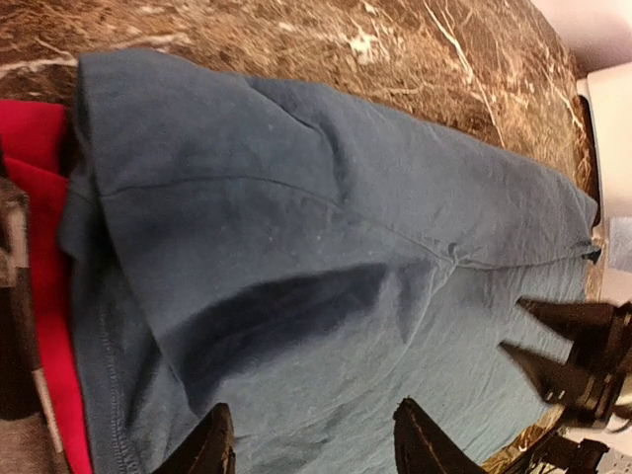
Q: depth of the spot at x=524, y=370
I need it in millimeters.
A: 197 mm.
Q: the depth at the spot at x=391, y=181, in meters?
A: 0.197 m.
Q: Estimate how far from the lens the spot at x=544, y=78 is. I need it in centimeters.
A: 33.7 cm.
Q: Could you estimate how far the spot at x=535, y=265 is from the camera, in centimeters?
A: 32.6 cm.
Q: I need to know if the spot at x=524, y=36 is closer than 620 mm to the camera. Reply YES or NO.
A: YES.
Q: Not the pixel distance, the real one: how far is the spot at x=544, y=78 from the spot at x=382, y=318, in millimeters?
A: 405 mm.
